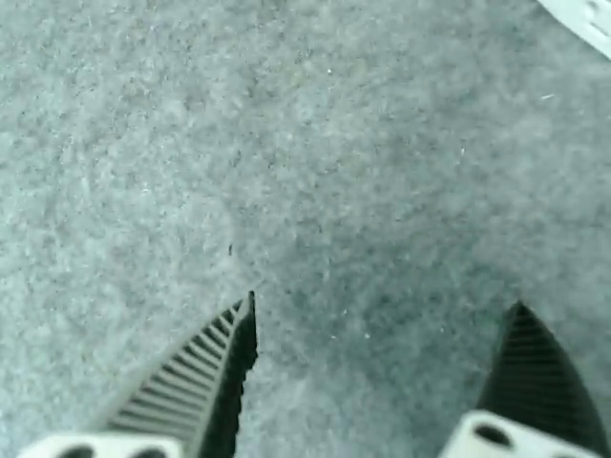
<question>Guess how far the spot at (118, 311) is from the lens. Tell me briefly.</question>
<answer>Close to 14.3 centimetres.</answer>
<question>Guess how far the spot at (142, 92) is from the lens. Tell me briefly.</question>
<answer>Close to 15.2 centimetres.</answer>
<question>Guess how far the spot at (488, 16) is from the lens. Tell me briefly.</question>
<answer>Close to 12.8 centimetres.</answer>
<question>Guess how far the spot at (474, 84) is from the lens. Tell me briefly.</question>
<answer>Close to 12.7 centimetres.</answer>
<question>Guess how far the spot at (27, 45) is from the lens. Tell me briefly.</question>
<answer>Close to 17.1 centimetres.</answer>
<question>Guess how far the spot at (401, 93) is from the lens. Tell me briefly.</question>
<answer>Close to 13.1 centimetres.</answer>
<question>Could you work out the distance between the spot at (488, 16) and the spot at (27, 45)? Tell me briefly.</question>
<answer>approx 16.8 centimetres</answer>
